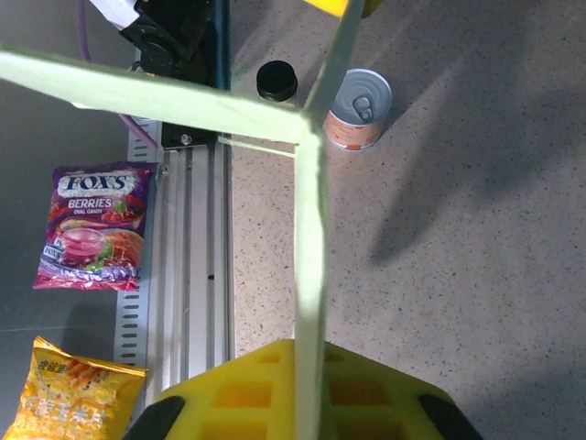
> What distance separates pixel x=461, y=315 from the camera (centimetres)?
39.7 cm.
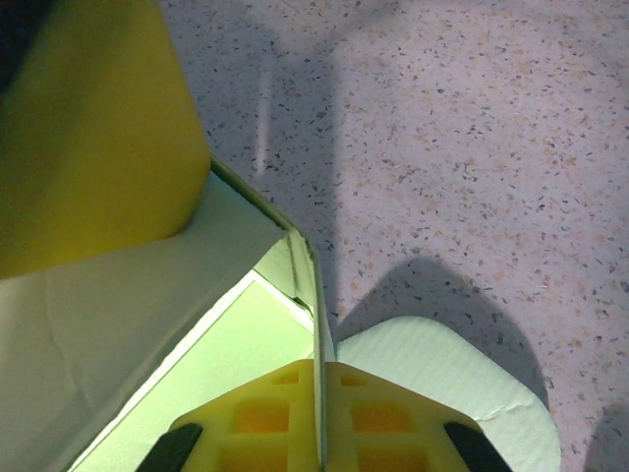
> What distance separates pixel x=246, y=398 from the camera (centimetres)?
7.2 cm.
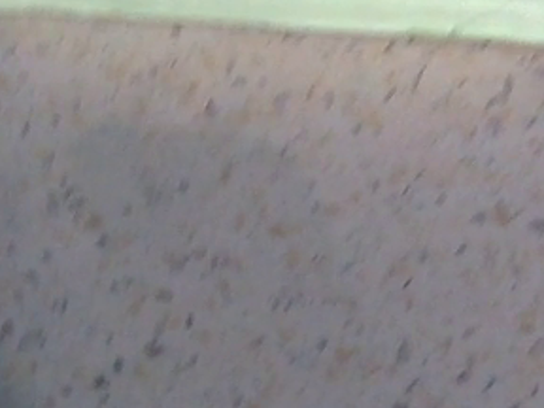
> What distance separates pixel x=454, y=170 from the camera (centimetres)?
17.9 cm.
